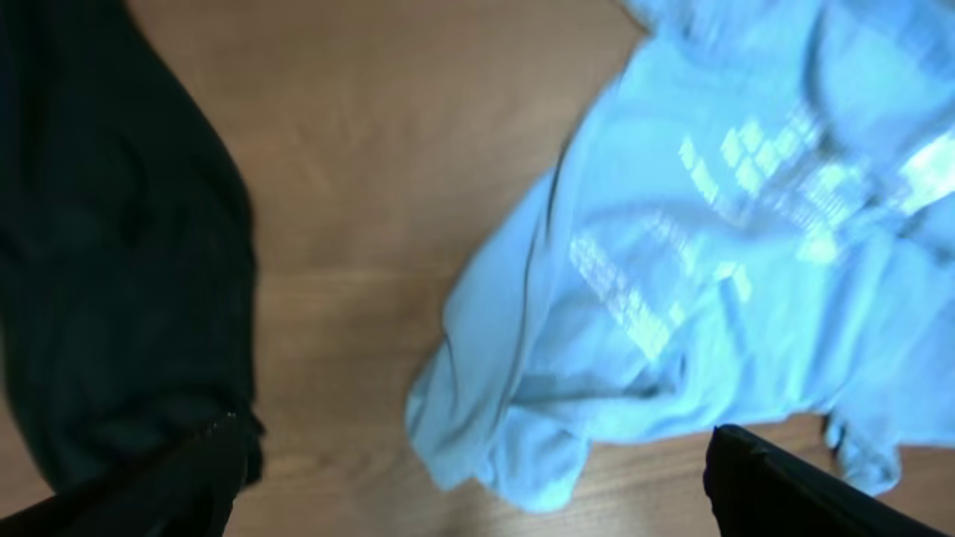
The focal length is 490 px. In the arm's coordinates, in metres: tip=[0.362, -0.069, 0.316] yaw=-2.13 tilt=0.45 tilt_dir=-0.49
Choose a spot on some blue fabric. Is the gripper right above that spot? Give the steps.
Blue fabric: pixel (705, 288)
Where the gripper would land: (491, 308)
Gap right in the picture ~ 0.178 m
Gap up in the picture ~ 0.018 m
Picture right, in the arm's axes = (cos(yaw), sin(yaw)) = (cos(-2.13), sin(-2.13)) = (-0.531, -0.848)
Picture up, in the arm's axes = (-sin(yaw), cos(yaw)) = (0.848, -0.531)
Move = gap right * picture right + gap up * picture up = 0.178 * (-0.531, -0.848) + 0.018 * (0.848, -0.531) = (-0.079, -0.161) m
Goal = tip + move = (0.362, -0.069) + (-0.079, -0.161) = (0.283, -0.230) m
Distance to move = sqrt((-0.079)**2 + (-0.161)**2) = 0.179 m
Lined up (within 0.02 m)? 0.179 >= 0.02, so no
